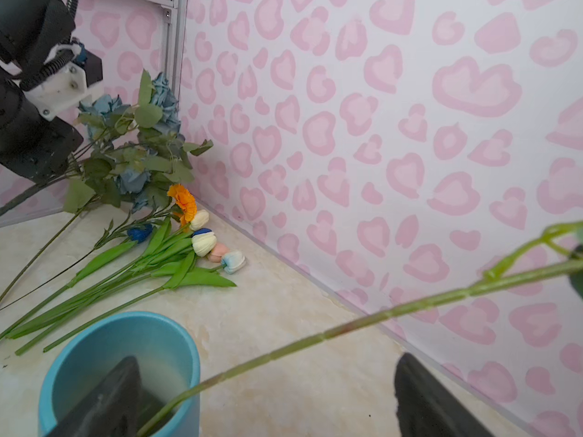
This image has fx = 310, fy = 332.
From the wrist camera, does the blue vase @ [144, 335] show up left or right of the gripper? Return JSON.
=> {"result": "left"}
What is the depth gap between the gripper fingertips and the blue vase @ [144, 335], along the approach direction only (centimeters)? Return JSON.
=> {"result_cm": 6.9}
